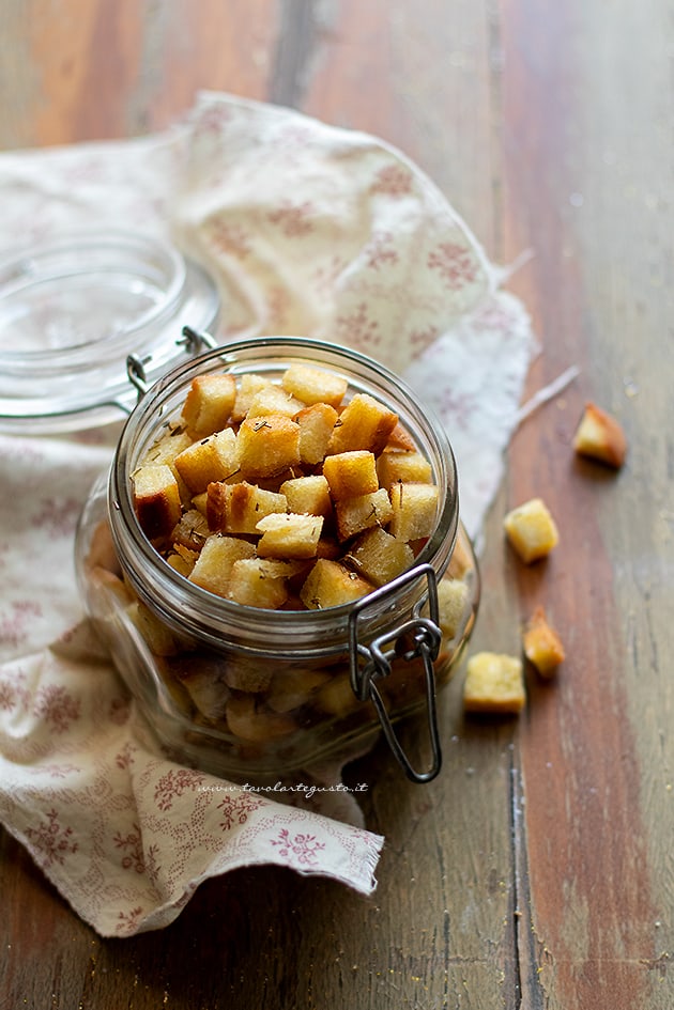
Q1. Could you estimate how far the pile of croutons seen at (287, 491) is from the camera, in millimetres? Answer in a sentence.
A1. In camera coordinates, the pile of croutons seen at (287, 491) has a depth of 464 millimetres.

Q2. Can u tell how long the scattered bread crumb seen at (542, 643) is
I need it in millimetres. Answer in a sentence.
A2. End to end, the scattered bread crumb seen at (542, 643) spans about 21 millimetres.

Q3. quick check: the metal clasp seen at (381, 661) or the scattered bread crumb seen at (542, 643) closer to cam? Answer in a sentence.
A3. Of the metal clasp seen at (381, 661) and the scattered bread crumb seen at (542, 643), nearest the camera position is the metal clasp.

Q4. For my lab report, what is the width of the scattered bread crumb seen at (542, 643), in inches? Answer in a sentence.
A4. Width-wise, the scattered bread crumb seen at (542, 643) comes in at 0.5 inches.

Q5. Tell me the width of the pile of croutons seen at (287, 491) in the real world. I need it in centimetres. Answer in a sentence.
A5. To grasp the pile of croutons seen at (287, 491), the gripper must open about 8.4 centimetres.

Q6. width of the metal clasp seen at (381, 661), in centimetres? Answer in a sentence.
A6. The estimated width of the metal clasp seen at (381, 661) is 2.3 centimetres.

